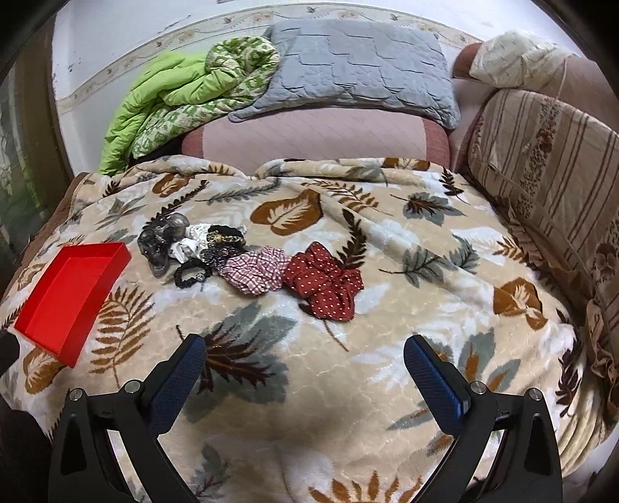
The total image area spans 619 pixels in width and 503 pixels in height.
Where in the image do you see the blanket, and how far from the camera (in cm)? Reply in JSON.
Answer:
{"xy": [309, 405], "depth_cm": 18.6}

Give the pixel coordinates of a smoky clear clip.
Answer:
(162, 236)

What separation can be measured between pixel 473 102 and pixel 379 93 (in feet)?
0.999

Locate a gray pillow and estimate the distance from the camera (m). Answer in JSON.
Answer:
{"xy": [359, 65], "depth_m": 0.461}

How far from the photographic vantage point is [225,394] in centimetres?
19.6

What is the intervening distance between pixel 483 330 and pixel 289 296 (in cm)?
23.9

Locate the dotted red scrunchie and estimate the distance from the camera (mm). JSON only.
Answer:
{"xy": [323, 284], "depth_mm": 253}

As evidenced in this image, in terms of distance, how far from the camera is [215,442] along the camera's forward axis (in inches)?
6.21

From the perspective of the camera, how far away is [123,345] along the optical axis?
223 mm

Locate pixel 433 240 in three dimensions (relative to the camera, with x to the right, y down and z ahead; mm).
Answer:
(210, -42, 348)

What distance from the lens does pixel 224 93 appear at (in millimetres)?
500

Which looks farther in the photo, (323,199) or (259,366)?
(323,199)

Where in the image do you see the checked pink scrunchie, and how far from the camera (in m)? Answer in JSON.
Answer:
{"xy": [257, 274], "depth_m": 0.261}

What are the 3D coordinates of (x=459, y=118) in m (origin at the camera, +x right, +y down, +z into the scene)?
(0.465, -0.447, 0.498)

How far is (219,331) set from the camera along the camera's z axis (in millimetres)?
252

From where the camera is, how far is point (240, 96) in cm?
50.4

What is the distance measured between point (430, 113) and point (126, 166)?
1013mm

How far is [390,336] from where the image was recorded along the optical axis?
237mm

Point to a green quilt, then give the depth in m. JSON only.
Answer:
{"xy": [173, 92], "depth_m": 0.488}

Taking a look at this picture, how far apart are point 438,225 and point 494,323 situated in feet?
0.735

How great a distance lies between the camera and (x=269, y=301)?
26.3cm

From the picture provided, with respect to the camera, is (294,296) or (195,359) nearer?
(195,359)

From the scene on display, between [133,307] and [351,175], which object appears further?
[351,175]
